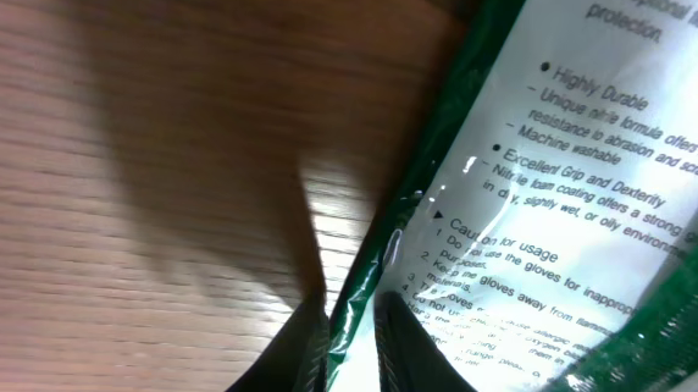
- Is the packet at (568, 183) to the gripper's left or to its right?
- Right for the packet at (568, 183).
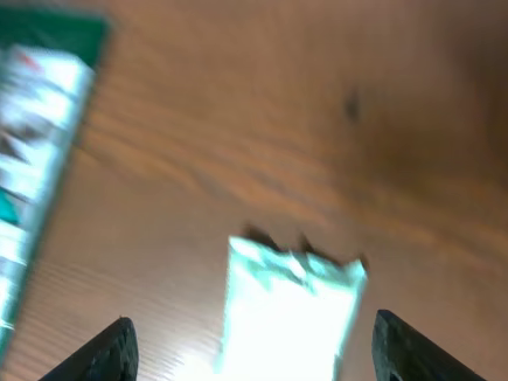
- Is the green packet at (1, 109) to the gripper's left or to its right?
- Left for the green packet at (1, 109).
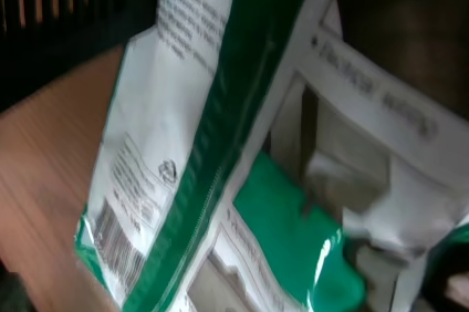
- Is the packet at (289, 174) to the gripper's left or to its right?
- Right for the packet at (289, 174).
